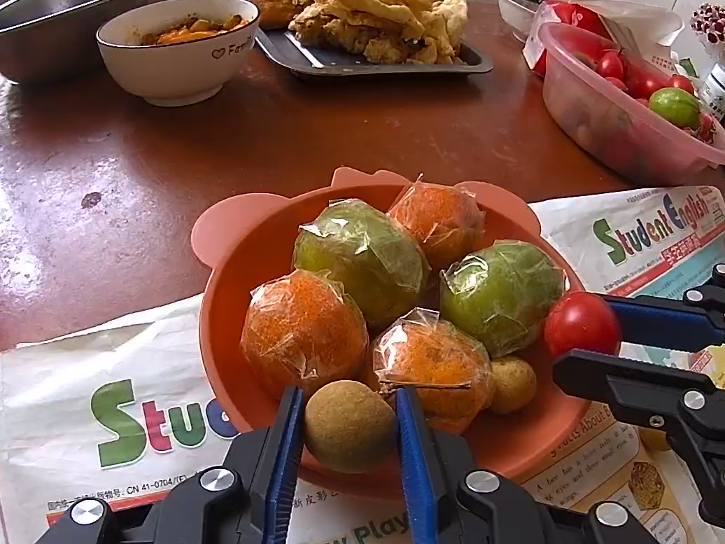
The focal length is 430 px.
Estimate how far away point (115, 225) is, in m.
0.192
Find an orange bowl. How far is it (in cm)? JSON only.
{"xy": [244, 236], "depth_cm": 16.0}
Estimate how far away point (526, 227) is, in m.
0.190
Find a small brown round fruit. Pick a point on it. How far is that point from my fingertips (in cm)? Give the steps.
Where the fingertips would meet: at (346, 411), depth ≈ 13.1 cm
Small brown round fruit: at (349, 423), depth ≈ 10.6 cm
Ahead = object depth − fingertip depth = 10.6 − 13.1 = -2.5 cm
Right of the fingertips ≈ 0.1 cm
Down from the fingertips ≈ -0.3 cm
Distance = √(ahead² + right² + down²) = √((-2.5)² + 0.1² + (-0.3)²) = 2.5 cm
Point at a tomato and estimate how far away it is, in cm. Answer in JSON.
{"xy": [579, 322], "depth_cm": 12.8}
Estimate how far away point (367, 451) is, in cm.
10.6
